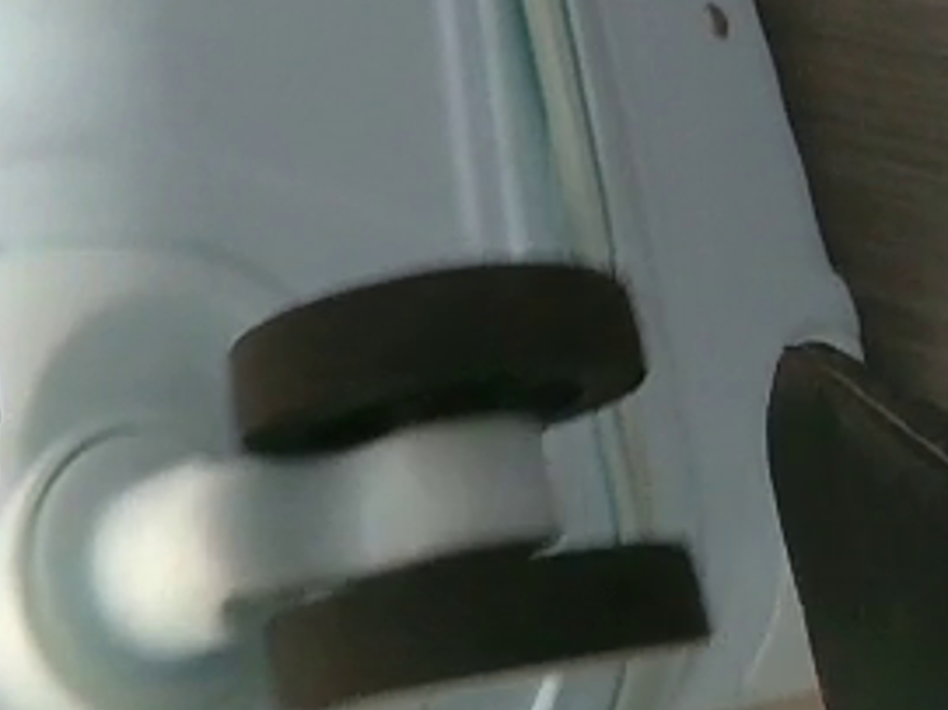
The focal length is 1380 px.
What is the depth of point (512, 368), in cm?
16.6
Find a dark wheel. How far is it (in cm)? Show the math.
Location: (536, 341)
Edge pixels: (231, 382), (633, 328)
Size in pixels = sqrt((633 - 231)^2 + (382 - 328)^2) = 406 px
True size: about 5.1 cm
Distance from the camera = focal length * true size / size in pixels = 1380 * 5.1 / 406 = 17.3 cm
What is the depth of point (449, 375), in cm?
16.4
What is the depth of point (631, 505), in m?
0.238
